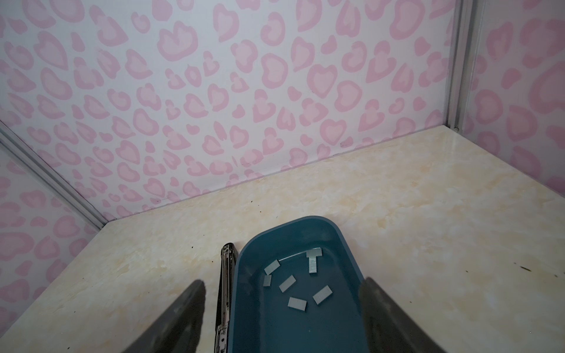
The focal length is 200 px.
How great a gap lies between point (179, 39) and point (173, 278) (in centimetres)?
49.8

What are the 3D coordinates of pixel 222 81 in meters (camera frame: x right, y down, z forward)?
(-0.149, -0.225, 0.501)

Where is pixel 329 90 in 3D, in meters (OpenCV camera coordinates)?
(0.122, -0.205, 0.502)

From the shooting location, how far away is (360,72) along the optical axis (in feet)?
1.566

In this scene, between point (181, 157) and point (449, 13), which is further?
point (181, 157)

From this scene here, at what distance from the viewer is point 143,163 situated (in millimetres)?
631

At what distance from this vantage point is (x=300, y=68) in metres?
0.478

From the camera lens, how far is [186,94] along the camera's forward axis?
20.40 inches

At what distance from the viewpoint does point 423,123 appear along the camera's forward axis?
1.756ft

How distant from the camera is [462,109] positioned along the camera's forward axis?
0.483m

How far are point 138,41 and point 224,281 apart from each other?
0.535 meters

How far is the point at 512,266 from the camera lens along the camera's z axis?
9.56 inches

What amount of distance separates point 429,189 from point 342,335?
0.285 metres

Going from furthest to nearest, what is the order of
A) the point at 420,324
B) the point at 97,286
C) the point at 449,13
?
the point at 97,286 → the point at 449,13 → the point at 420,324

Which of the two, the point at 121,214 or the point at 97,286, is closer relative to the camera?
the point at 97,286

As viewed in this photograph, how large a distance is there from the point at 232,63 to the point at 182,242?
431 mm

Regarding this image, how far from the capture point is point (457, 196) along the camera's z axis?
337 mm
